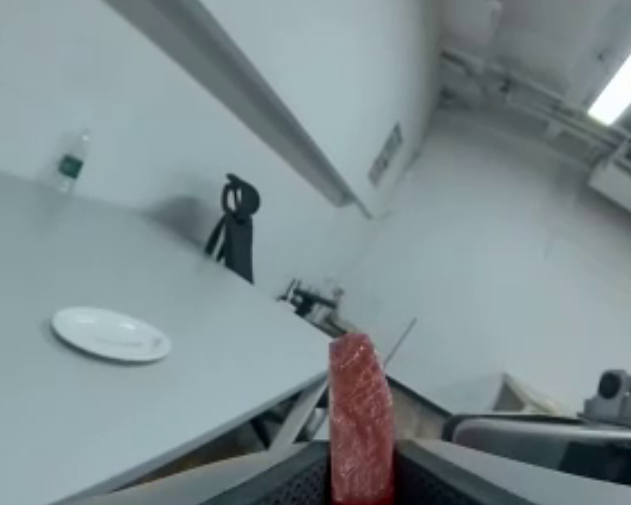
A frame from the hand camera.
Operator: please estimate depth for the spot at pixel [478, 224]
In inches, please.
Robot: 123.8 in.
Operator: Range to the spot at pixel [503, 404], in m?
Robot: 2.654 m.
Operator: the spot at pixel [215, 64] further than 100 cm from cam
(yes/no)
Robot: Yes.
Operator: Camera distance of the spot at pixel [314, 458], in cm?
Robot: 9.0 cm.
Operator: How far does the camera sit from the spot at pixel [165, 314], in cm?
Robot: 62.5 cm.
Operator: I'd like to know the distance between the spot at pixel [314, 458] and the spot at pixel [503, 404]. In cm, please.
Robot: 335.3 cm.
